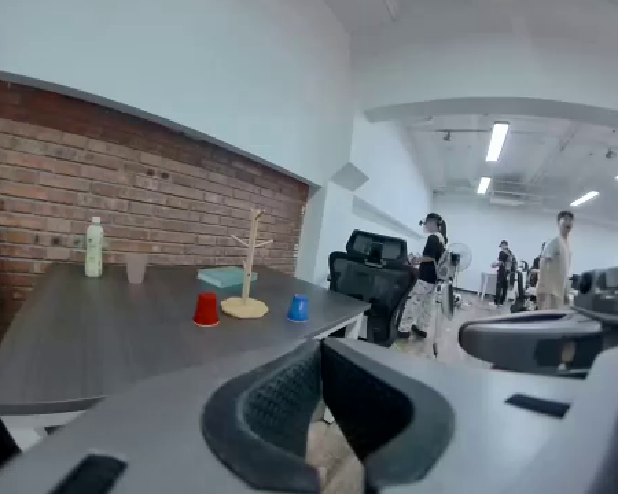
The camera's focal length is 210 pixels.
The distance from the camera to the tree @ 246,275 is 0.67 meters.
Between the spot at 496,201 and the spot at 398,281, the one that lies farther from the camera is the spot at 496,201.
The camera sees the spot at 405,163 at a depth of 3.20 meters.
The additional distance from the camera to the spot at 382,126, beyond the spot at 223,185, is 1.17 meters.
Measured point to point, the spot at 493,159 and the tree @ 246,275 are 4.23 meters apart.
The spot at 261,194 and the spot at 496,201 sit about 6.31 meters from each other.
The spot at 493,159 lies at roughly 2.65 meters from the camera.
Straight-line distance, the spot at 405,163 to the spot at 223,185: 3.19 meters.
